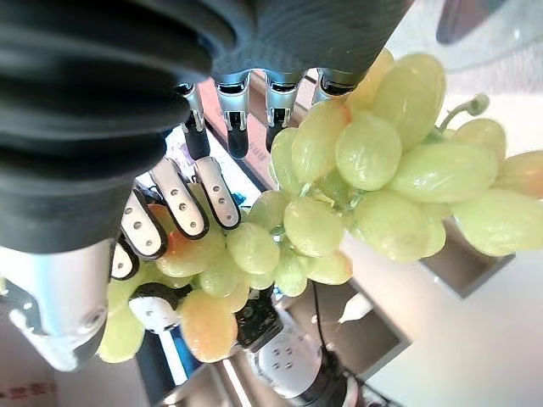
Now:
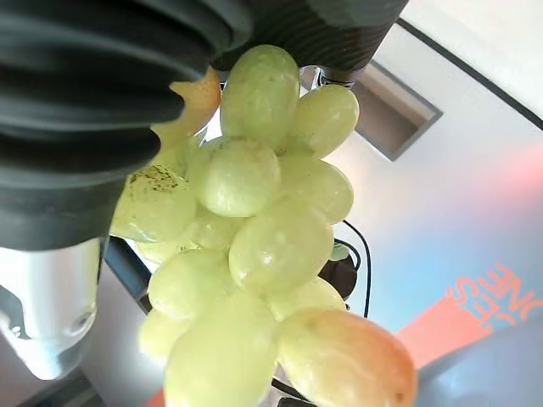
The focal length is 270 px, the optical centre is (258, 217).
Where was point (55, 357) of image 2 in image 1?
on the gripper
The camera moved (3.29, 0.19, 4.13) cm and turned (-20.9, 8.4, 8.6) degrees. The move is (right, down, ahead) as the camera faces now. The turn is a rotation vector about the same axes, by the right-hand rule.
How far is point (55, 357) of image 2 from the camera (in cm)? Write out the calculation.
Same point in image 1: it moves with the camera, so can't triangulate
Depth by eye ~ 7.2 cm
